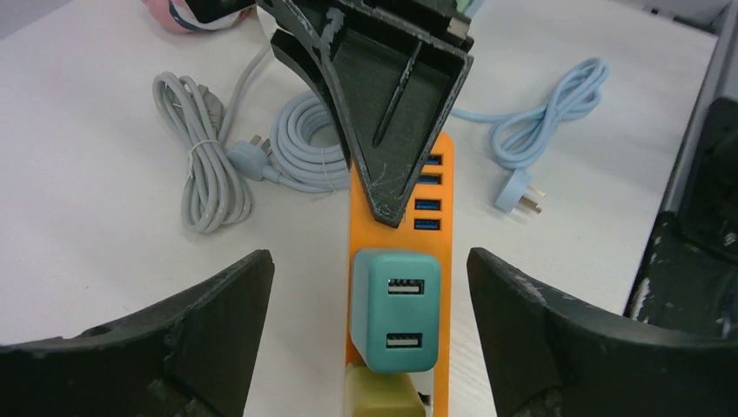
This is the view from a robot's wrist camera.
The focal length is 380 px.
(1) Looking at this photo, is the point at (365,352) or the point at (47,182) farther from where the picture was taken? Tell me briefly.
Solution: the point at (47,182)
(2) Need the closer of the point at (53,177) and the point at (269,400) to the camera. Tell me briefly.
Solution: Looks like the point at (269,400).
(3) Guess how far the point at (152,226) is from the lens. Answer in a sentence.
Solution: The depth is 32.2 cm.
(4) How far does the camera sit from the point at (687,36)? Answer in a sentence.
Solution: That's 45.9 cm.
